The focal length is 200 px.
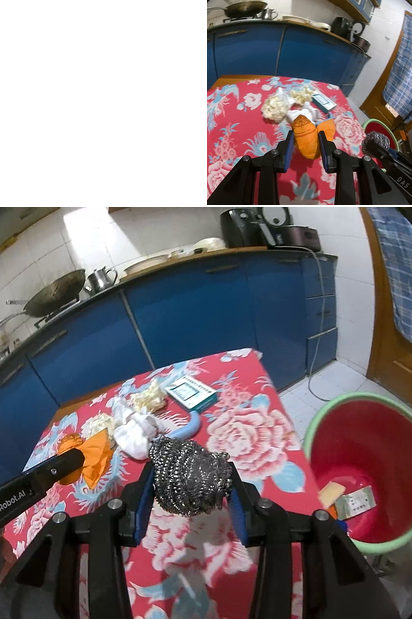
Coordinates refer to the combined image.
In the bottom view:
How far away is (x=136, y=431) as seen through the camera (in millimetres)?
246

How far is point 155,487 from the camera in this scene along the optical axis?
0.092 metres

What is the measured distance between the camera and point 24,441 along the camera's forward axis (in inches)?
20.93

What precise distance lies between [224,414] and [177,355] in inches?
19.15

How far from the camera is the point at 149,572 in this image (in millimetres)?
139

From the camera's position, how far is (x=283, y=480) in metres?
0.184

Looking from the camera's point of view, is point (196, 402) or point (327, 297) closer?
point (196, 402)

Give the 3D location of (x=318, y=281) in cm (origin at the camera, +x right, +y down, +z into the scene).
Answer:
(65.7, -73.9, 77.9)

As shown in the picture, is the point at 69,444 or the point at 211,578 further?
the point at 69,444

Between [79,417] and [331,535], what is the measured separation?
19.16 inches

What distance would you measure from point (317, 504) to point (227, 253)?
77.5 centimetres

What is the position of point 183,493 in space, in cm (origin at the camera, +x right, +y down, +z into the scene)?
(-1.0, 3.9, 8.8)

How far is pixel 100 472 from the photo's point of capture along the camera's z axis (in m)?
0.151

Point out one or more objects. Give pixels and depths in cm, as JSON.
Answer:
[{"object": "light blue curved handle", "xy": [192, 425], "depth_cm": 25.7}, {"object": "teal box", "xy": [192, 394], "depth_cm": 30.2}, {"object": "steel wool scourer", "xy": [190, 476], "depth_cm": 9.1}, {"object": "white cloth", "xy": [136, 435], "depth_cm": 24.4}]

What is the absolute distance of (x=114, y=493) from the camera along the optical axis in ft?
0.720

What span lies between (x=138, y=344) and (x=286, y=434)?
0.566m

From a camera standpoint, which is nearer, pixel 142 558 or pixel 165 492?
pixel 165 492

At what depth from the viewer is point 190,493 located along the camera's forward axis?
89 millimetres
